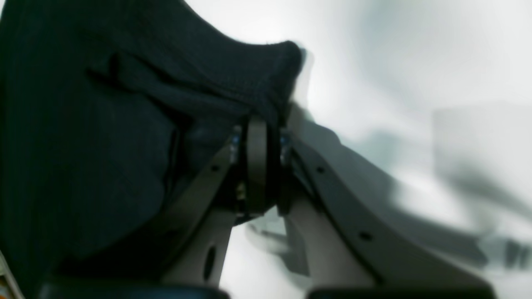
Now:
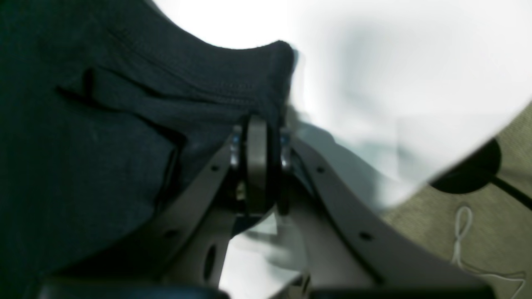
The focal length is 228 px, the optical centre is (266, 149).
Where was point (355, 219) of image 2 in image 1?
on the gripper
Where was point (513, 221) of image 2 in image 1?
out of view
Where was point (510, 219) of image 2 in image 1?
out of view
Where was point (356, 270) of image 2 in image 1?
on the gripper
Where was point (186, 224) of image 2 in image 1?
on the gripper
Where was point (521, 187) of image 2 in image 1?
out of view
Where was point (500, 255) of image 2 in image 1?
out of view
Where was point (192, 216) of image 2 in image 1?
on the gripper
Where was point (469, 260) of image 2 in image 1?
out of view
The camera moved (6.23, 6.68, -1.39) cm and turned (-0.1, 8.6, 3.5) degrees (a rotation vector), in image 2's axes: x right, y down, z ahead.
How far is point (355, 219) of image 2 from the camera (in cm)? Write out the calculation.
Match in image 1: it moves with the camera, so can't triangulate
Depth by eye ≈ 6.1 cm
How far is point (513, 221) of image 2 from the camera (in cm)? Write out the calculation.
Match in image 1: out of view, so can't triangulate
Depth by eye ≈ 70.0 cm
